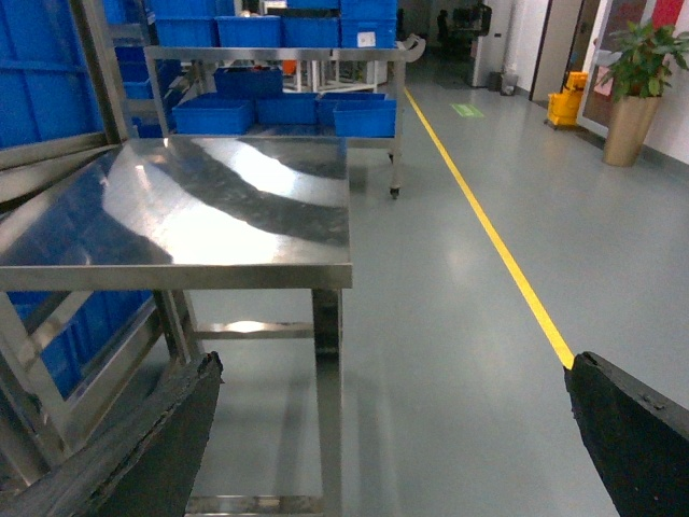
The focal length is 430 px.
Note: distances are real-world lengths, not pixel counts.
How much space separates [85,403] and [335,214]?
76.4cm

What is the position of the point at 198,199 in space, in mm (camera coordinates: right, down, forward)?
(-263, -116, 740)

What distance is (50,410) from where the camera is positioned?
27.77 inches

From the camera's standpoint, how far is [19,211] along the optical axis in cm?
70.0

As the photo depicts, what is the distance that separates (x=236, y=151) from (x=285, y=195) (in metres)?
0.31

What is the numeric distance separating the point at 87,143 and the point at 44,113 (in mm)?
100

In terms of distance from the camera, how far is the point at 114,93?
100.7 centimetres

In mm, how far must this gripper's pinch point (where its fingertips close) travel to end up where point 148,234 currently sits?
613

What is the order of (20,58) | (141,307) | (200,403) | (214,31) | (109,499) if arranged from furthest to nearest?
1. (214,31)
2. (141,307)
3. (20,58)
4. (200,403)
5. (109,499)

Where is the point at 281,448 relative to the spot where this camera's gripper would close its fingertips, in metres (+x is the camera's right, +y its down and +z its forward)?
(-0.207, 0.487, 1.112)

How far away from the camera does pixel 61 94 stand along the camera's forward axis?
0.94 meters

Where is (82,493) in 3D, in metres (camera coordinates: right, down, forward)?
(-0.038, 0.032, 0.060)

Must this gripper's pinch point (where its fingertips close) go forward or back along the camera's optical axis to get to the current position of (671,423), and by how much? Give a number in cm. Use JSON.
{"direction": "back", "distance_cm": 2.6}

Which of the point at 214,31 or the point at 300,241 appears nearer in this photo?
the point at 300,241

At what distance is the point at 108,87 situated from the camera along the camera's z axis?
99.1cm

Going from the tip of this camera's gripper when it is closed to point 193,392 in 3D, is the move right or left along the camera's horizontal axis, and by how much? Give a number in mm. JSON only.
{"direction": "left", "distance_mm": 40}

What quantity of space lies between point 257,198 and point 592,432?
70.4cm

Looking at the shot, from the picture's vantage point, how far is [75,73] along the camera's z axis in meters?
0.98

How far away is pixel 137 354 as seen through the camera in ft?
4.01

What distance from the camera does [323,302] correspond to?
58.5 cm

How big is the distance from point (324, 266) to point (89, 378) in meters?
0.81

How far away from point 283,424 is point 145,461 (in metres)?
1.30

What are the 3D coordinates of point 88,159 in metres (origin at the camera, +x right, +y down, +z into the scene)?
(-0.564, -0.231, 0.922)

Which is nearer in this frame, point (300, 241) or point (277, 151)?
point (300, 241)

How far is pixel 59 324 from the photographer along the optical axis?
28.67 inches

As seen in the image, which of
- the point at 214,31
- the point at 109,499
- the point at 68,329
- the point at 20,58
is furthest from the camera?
the point at 214,31

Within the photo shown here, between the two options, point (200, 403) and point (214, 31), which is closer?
point (200, 403)
